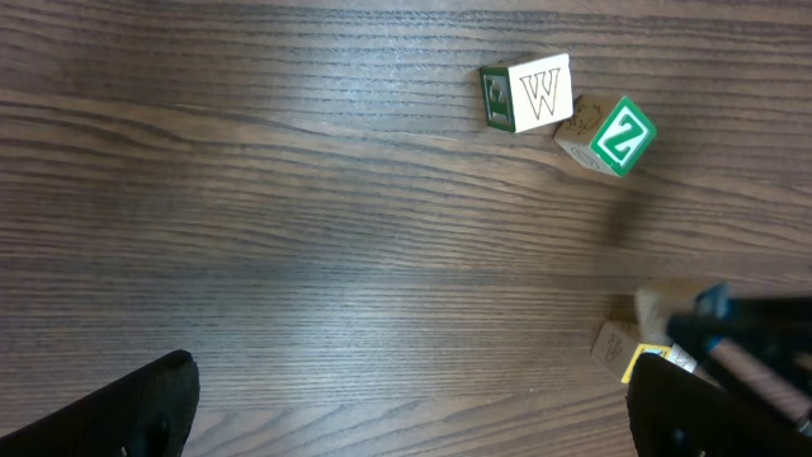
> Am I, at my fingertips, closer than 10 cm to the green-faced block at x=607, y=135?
No.
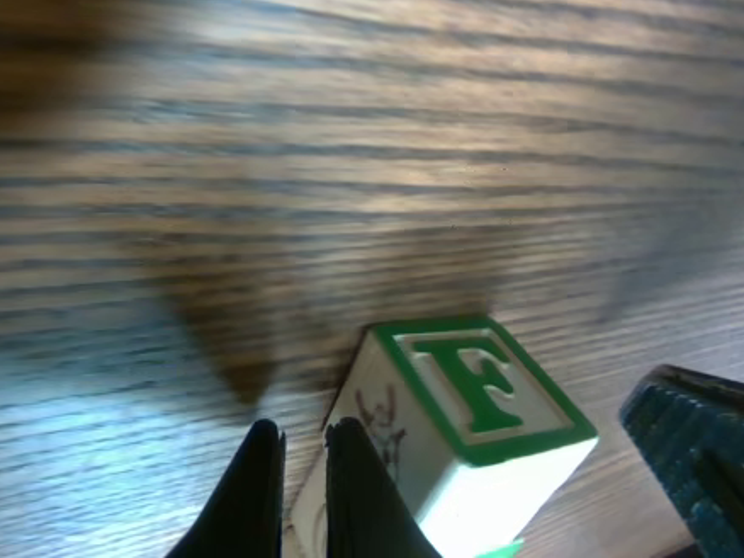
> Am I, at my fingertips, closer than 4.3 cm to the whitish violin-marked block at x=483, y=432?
Yes.
